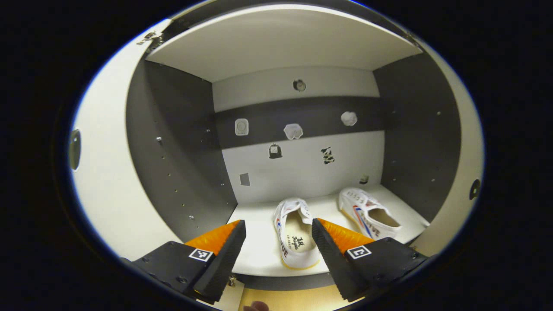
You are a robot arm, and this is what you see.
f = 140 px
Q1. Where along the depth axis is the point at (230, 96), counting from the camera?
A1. I'd say 0.325 meters.

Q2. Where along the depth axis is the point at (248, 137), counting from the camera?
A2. I'd say 0.357 meters.

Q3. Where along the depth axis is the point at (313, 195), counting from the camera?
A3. I'd say 0.404 meters.

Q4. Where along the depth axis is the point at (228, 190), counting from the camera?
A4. I'd say 0.373 meters.

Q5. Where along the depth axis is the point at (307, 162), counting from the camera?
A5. I'd say 0.372 meters.

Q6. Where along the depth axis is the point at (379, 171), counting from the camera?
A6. I'd say 0.368 meters.

